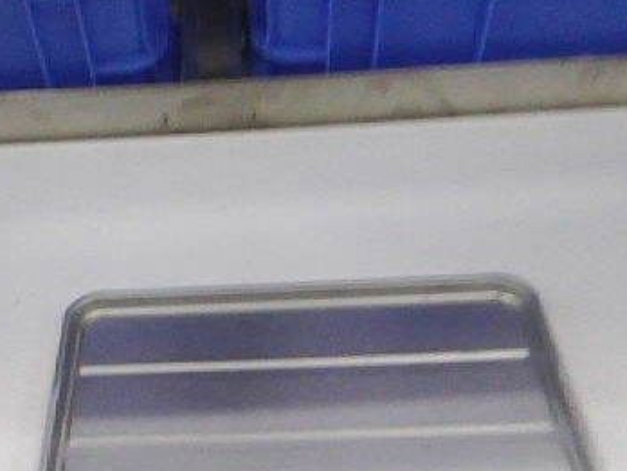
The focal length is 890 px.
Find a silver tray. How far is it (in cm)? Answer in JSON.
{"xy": [382, 406], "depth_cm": 40.5}
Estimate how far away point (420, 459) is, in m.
0.384
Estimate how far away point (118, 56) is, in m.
0.545
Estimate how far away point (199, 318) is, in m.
0.451
